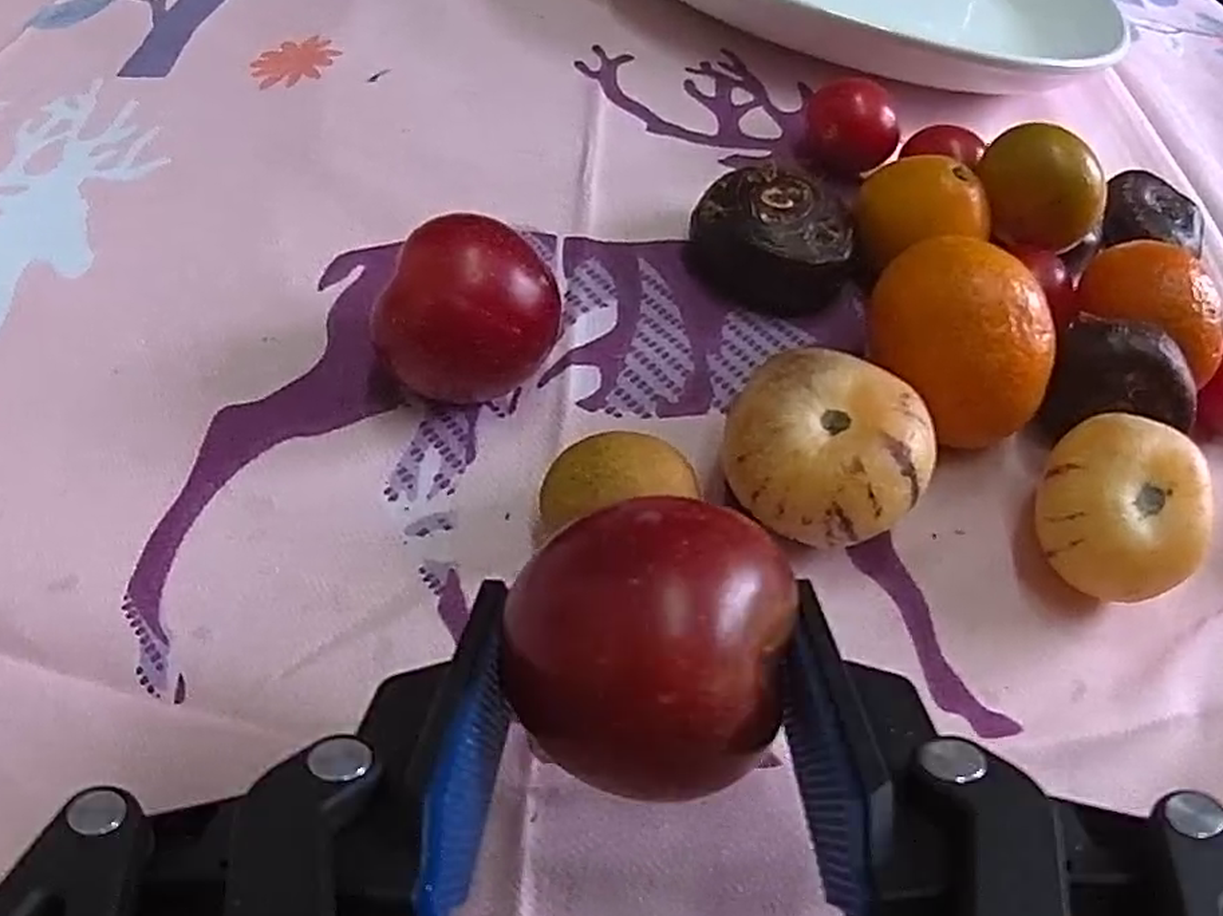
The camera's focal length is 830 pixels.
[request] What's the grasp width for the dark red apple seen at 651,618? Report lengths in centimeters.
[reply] Close to 3.4 cm.
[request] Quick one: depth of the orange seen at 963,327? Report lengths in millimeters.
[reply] It's roughly 160 mm from the lens.
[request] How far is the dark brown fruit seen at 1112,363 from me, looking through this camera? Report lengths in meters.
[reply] It's about 0.166 m away.
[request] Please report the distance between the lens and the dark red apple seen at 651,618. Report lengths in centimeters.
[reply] Its depth is about 9.2 cm.
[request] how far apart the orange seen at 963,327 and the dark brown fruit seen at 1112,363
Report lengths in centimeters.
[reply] Roughly 4.2 cm.
